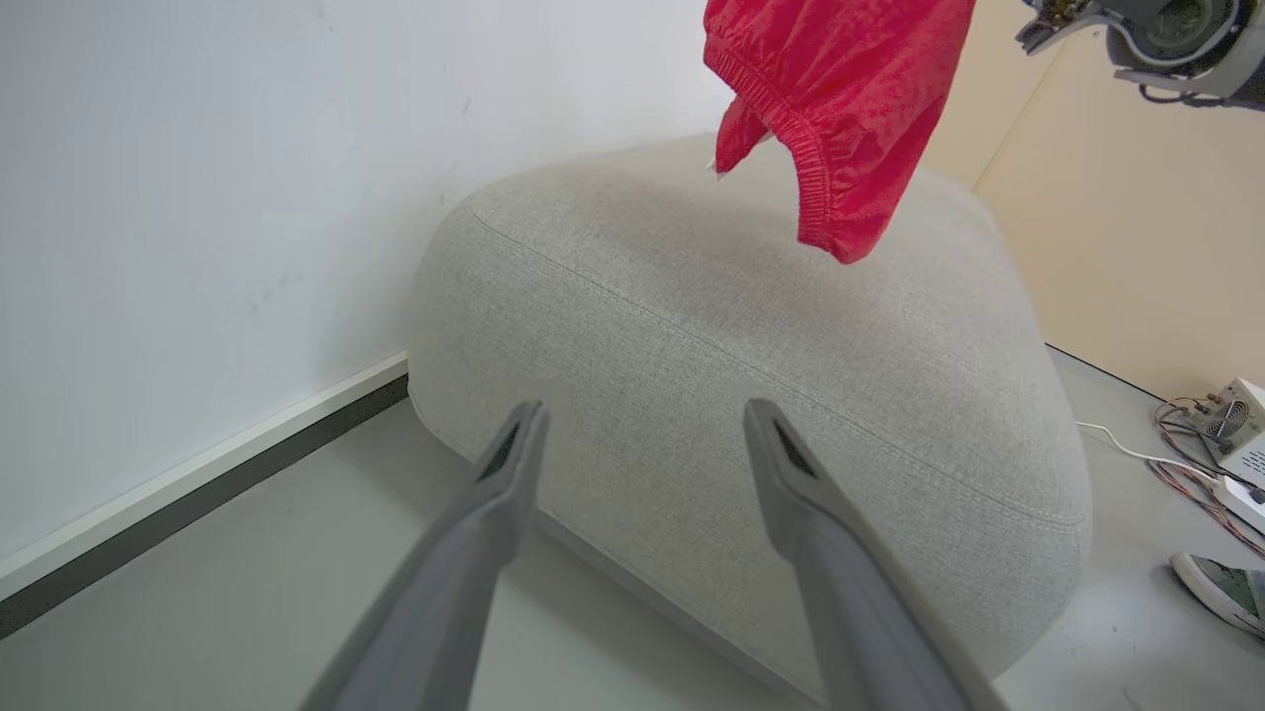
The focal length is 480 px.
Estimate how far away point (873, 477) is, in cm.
29.1
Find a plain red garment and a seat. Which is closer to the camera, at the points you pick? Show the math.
Plain red garment: pixel (840, 110), depth: about 25.2 cm
Seat: pixel (741, 375), depth: about 31.4 cm
Compare the depths: 25.2 < 31.4
Closer: plain red garment
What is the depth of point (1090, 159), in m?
1.13
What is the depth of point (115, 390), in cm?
33.9
